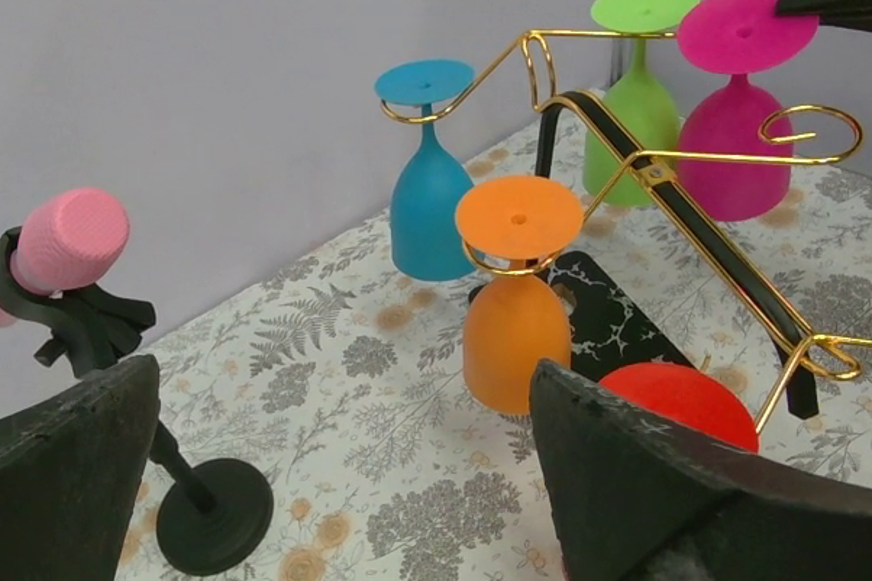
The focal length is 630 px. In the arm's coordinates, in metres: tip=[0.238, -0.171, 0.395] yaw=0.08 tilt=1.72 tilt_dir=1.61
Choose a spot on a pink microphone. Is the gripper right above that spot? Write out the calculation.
Pink microphone: pixel (77, 228)
Where the gripper would land: below the image
Gap right in the image ≈ -0.131 m
Gap up in the image ≈ 0.133 m
Image right, in the arm's axes = (cos(yaw), sin(yaw)) = (cos(0.08), sin(0.08)) = (0.997, 0.080)
Image up, in the arm's axes = (-sin(yaw), cos(yaw)) = (-0.080, 0.997)
Move = gap right × image right + gap up × image up = -0.131 × (0.997, 0.080) + 0.133 × (-0.080, 0.997) = (-0.141, 0.122) m
Target = tip + move = (0.238, -0.171) + (-0.141, 0.122) = (0.097, -0.049) m
Distance to move = √((-0.141)² + 0.122²) = 0.186 m
Lined up (within 0.02 m)? 0.186 ≥ 0.02, so no
